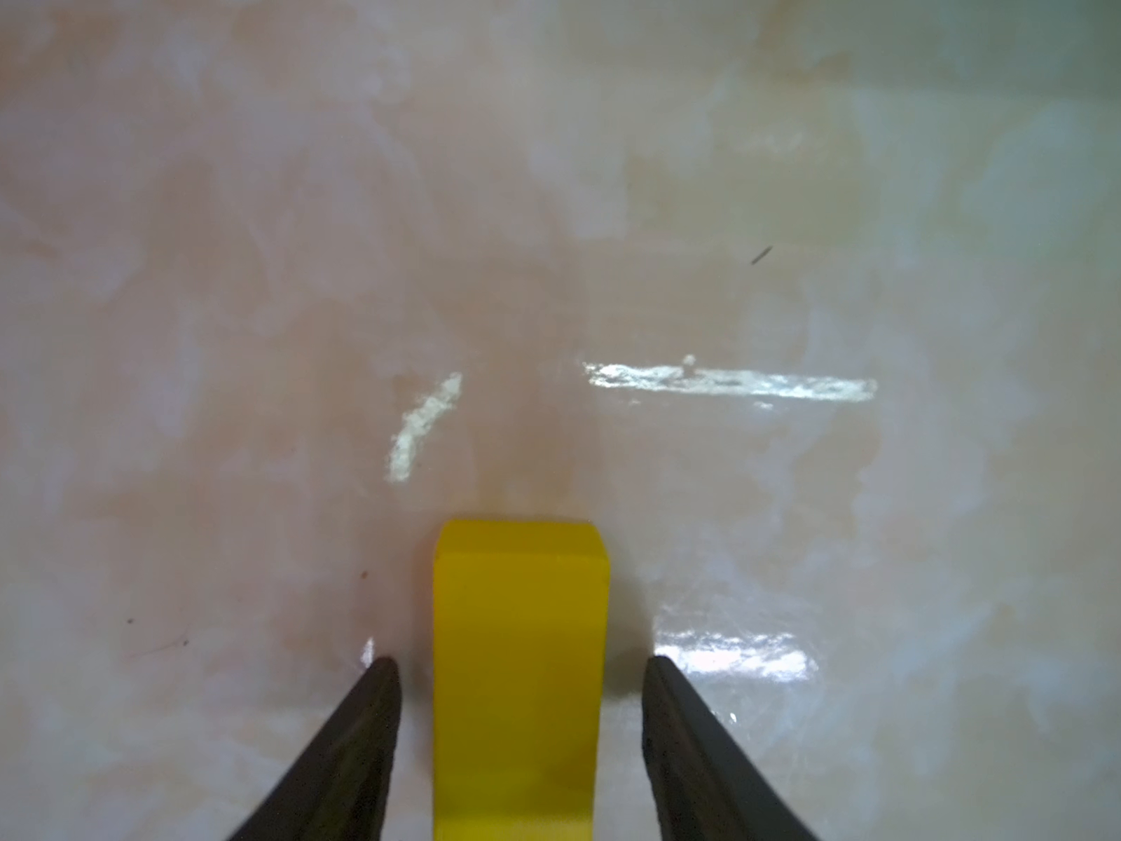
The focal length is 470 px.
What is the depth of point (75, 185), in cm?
8.3
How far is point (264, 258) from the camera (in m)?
0.085
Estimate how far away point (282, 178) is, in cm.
8.3
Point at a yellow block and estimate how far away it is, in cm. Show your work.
Pixel: (522, 576)
Opposite edges: (434, 680), (602, 680)
Apparent span = 602 - 434 = 168 px
Real span ~ 2.9 cm
Distance from the camera = focal length * real span / apparent span = 470 * 2.9 / 168 = 8.1 cm
